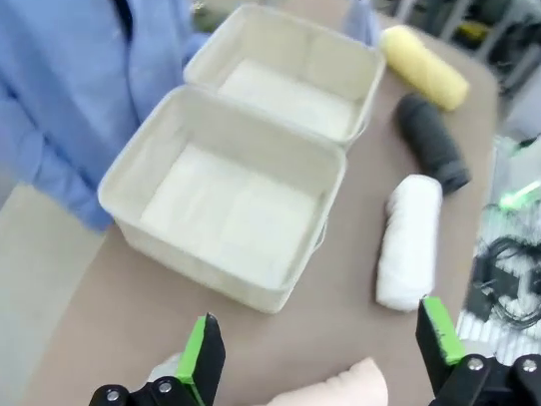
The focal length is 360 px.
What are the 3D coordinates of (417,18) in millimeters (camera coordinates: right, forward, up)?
(1077, 2280, 1375)

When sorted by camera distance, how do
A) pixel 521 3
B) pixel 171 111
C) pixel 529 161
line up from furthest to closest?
pixel 521 3, pixel 529 161, pixel 171 111

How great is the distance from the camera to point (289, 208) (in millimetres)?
595

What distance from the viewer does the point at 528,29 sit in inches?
75.07

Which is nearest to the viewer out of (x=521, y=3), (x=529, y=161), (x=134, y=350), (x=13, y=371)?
(x=134, y=350)

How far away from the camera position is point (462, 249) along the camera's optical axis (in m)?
0.600

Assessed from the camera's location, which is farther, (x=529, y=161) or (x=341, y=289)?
(x=529, y=161)

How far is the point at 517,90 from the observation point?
6.549 feet

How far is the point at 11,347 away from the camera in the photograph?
1175 mm

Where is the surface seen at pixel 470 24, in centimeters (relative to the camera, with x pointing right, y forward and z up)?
(139.6, 205.4, 127.1)

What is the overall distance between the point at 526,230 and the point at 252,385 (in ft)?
2.604

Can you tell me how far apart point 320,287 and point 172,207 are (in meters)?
0.271

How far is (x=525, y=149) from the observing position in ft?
2.632

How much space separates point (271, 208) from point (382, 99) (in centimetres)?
35.5

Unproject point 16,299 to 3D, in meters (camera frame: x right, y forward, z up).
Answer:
(-1.116, 1.267, -0.414)

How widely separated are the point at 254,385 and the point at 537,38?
7.933 ft

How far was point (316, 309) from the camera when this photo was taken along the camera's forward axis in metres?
0.536

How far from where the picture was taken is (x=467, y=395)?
73mm

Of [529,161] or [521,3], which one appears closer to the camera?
[529,161]

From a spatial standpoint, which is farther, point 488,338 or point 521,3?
point 521,3

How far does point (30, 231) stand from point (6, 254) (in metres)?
0.169

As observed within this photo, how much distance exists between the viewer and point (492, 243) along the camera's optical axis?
2.501 ft

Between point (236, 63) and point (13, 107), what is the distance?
17.03 inches
